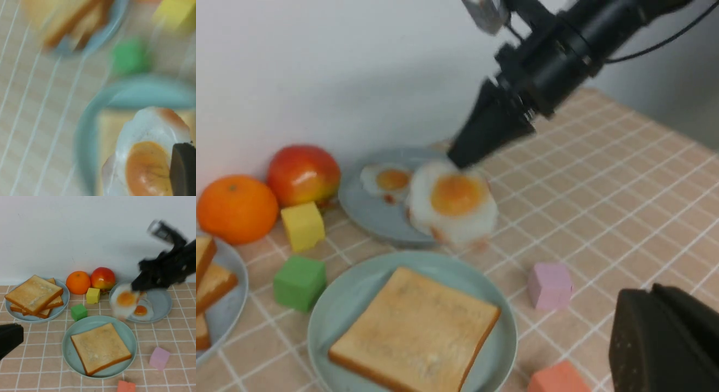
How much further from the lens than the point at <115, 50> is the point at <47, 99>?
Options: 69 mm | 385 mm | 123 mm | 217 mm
123 mm
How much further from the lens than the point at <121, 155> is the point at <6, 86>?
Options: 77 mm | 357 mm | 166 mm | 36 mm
357 mm
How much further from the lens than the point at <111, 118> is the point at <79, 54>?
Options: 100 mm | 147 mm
100 mm
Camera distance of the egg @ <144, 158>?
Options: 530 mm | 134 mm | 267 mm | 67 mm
134 mm
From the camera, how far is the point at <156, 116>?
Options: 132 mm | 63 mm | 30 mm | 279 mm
132 mm
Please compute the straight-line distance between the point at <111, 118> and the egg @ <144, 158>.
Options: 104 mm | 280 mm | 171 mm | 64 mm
171 mm
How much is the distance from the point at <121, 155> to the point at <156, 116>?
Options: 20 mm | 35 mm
35 mm
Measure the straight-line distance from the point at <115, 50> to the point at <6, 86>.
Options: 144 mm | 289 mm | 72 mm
289 mm
